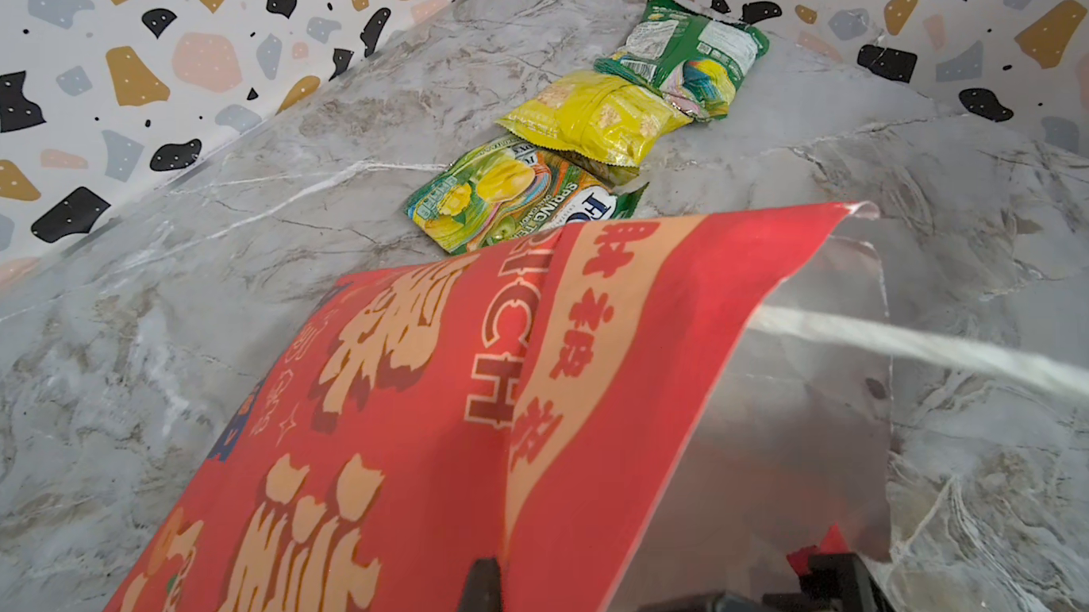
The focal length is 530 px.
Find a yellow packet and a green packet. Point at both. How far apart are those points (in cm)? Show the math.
Yellow packet: at (594, 114), depth ≈ 44.0 cm
Green packet: at (689, 55), depth ≈ 49.8 cm
Offset across the image ≈ 12.0 cm
Depth offset = 49.8 − 44.0 = 5.8 cm
Total distance = √(offset across the image² + depth offset²) = √(12.0² + 5.8²) = 13.3 cm
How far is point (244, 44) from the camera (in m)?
0.513
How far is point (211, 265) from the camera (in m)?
0.430
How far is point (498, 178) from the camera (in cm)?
43.3
